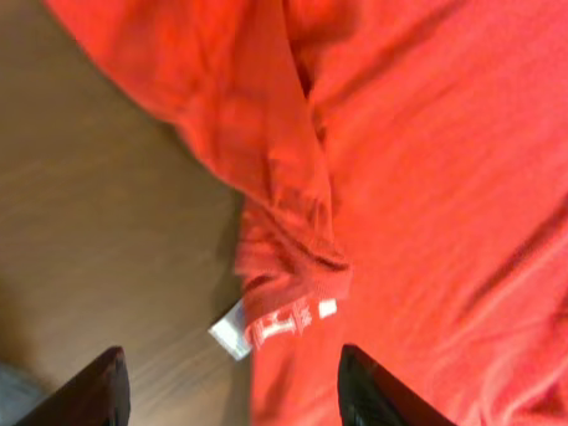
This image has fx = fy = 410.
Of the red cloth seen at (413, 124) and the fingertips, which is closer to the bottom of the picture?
The fingertips are closer to the bottom edge than the red cloth seen at (413, 124).
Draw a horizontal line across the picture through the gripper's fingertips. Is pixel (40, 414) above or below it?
Pixel (40, 414) appears below the gripper's fingertips in the picture.
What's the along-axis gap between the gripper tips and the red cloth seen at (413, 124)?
Roughly 23.2 centimetres.
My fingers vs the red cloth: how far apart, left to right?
13.3 centimetres to the right, approximately.
